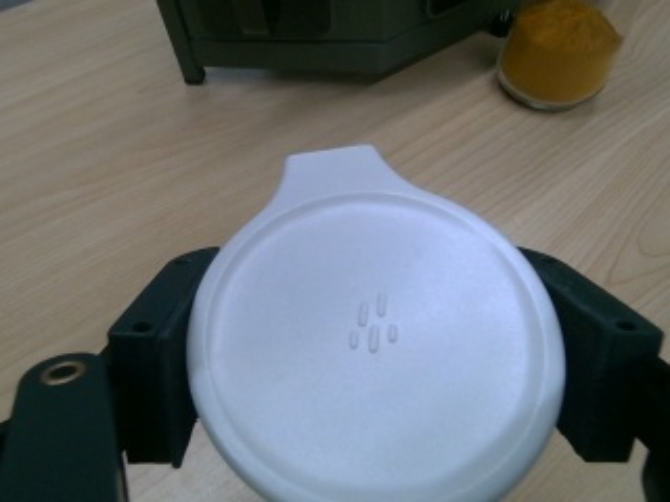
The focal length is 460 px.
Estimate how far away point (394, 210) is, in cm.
8.8
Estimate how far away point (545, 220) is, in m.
0.33
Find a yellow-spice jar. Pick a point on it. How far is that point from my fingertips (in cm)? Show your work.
Where the fingertips would meet: pixel (348, 281), depth ≈ 11.4 cm
Yellow-spice jar: pixel (560, 49), depth ≈ 34.7 cm
Ahead = object depth − fingertip depth = 34.7 − 11.4 = 23.3 cm
Right of the fingertips ≈ 18.3 cm
Down from the fingertips ≈ -16.4 cm
Total distance = √(ahead² + right² + down²) = √(23.3² + 18.3² + (-16.4)²) = 33.9 cm
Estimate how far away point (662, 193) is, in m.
0.34
